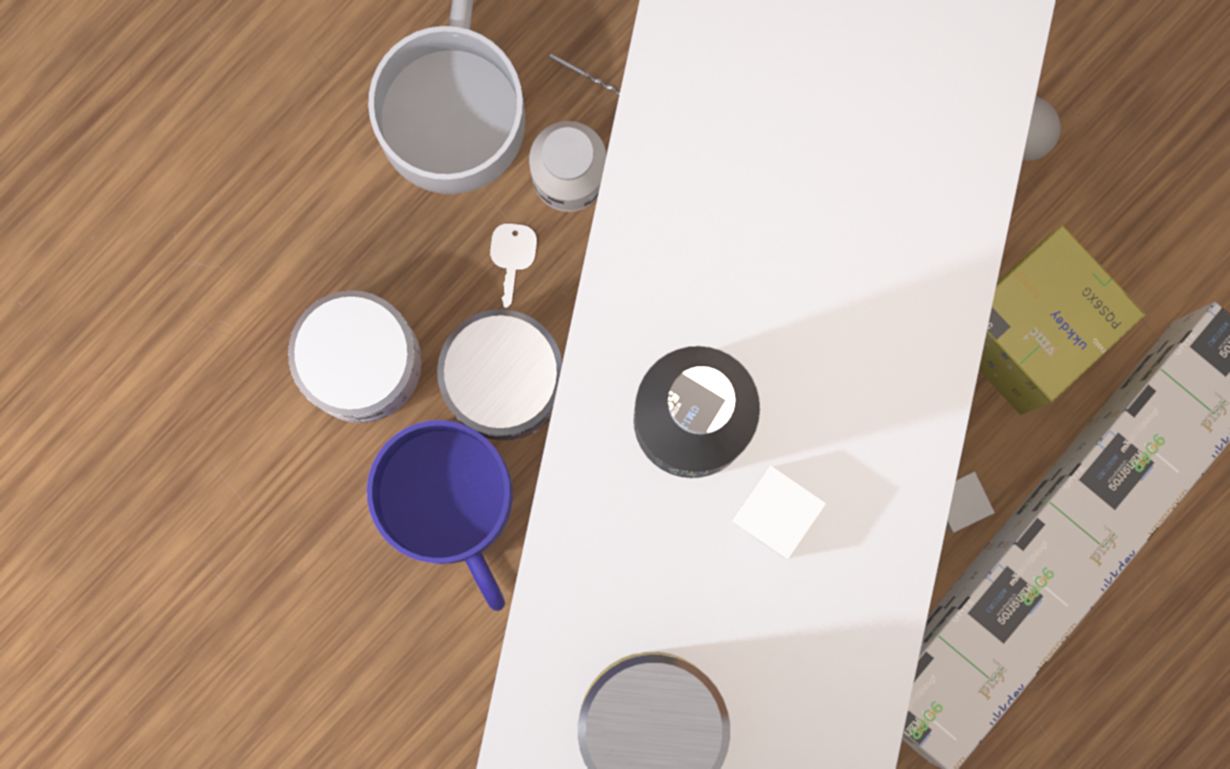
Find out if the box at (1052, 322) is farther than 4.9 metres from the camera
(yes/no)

No.

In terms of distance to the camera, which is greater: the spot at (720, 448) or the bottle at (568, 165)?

Probably the bottle at (568, 165).

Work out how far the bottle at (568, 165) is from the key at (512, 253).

The distance is about 0.14 metres.

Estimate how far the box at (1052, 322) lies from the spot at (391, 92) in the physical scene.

My estimate is 0.46 metres.

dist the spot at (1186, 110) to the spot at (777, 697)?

It comes to 0.63 metres.

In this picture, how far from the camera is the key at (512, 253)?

Depth: 2.69 metres.

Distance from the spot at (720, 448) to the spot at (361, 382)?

Straight line: 0.55 metres.

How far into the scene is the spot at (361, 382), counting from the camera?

It's 2.58 metres away.

